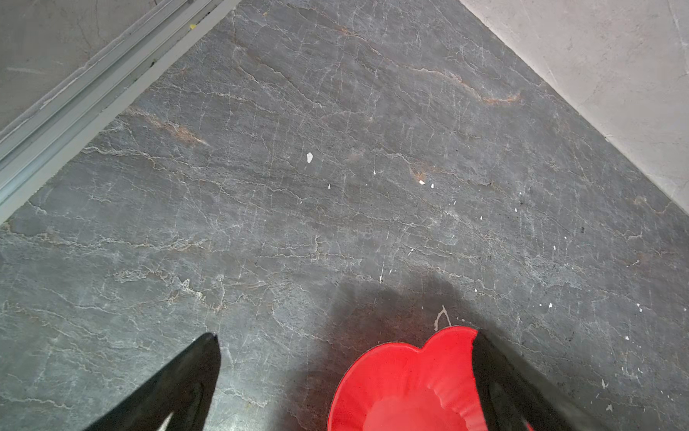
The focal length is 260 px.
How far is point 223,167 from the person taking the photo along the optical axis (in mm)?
235

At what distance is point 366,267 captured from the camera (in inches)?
10.19

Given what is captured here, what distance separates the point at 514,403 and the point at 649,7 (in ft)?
1.592

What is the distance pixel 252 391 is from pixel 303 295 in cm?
7.7

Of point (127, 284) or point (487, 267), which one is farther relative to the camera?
point (487, 267)

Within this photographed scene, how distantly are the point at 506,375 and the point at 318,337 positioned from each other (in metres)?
0.182

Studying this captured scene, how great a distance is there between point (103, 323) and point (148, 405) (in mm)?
184

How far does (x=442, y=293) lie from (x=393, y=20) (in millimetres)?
317

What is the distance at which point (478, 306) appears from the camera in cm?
28.9

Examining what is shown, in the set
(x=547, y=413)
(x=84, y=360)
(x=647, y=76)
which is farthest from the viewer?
(x=647, y=76)

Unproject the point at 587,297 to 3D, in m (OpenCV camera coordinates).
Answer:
(0.318, 0.100, 0.340)

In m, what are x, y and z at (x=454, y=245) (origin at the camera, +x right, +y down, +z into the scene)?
(0.125, 0.031, 0.293)

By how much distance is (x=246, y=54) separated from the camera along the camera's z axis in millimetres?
258

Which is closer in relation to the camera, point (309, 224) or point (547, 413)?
point (547, 413)

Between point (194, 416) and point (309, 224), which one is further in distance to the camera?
point (309, 224)

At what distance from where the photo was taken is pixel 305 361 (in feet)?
0.755

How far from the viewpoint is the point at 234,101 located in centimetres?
24.7

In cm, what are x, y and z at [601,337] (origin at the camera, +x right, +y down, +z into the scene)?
(32.9, 14.5, 33.5)

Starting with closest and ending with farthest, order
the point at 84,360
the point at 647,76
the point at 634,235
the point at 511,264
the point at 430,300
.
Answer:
1. the point at 84,360
2. the point at 430,300
3. the point at 511,264
4. the point at 647,76
5. the point at 634,235

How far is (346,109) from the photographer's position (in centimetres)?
28.1

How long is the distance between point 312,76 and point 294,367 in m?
0.266

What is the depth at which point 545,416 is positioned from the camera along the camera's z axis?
6.4cm

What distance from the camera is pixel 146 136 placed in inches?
8.69
